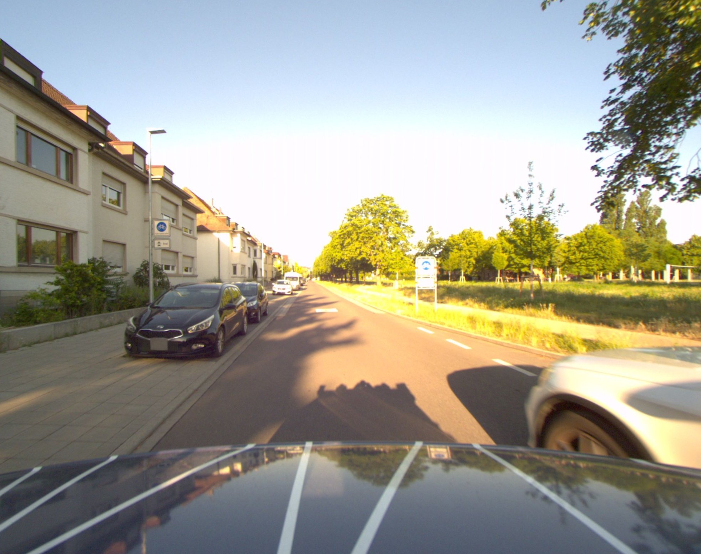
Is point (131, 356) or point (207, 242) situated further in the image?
point (207, 242)

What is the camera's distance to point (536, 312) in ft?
39.8

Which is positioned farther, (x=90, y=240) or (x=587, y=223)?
(x=587, y=223)

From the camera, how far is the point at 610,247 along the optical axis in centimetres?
5402

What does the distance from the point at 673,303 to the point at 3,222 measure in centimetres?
2123

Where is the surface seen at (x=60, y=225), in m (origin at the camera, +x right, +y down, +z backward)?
(-9.84, -1.74, -9.82)

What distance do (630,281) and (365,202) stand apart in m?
29.1

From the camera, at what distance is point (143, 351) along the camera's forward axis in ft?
16.8

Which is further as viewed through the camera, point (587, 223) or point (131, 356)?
point (587, 223)

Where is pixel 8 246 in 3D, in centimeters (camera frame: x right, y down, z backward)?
(-958, -87, -792)

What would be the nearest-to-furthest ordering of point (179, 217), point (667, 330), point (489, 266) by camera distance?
point (667, 330) → point (179, 217) → point (489, 266)

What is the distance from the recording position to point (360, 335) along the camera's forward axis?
9002mm

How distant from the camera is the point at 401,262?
1632 inches

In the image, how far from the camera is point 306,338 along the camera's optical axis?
8.68 metres

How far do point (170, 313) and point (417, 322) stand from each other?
7.55 m

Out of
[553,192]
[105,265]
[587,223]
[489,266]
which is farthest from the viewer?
[489,266]

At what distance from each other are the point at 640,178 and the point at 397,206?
3680cm

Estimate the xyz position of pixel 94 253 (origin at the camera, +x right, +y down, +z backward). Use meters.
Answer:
(-10.86, -0.99, -12.42)

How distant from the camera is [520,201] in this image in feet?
47.9

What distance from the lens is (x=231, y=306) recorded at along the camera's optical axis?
7667mm

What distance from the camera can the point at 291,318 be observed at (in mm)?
13640

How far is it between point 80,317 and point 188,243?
15483 mm

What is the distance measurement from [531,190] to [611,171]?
250 inches
